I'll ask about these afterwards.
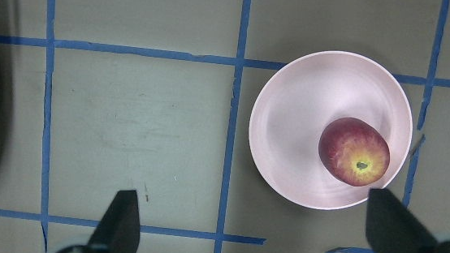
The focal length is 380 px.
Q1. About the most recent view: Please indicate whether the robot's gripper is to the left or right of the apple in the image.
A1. Left

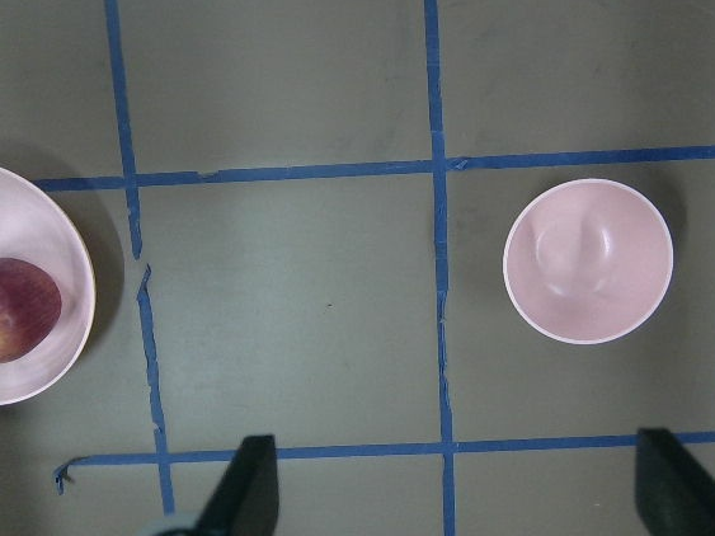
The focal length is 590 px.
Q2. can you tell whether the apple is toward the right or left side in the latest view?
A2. Left

